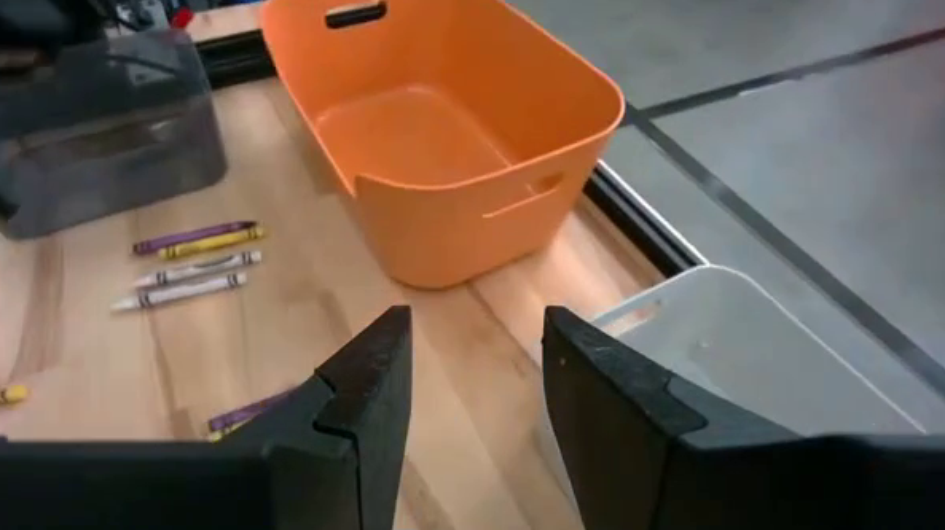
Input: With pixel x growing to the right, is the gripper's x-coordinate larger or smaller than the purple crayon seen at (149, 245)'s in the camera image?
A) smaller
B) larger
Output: B
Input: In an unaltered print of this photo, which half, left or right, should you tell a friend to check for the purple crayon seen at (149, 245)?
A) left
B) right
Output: A
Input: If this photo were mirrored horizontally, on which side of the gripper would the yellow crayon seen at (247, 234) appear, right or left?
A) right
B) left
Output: A
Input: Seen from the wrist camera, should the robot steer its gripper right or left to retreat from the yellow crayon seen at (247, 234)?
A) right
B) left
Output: A
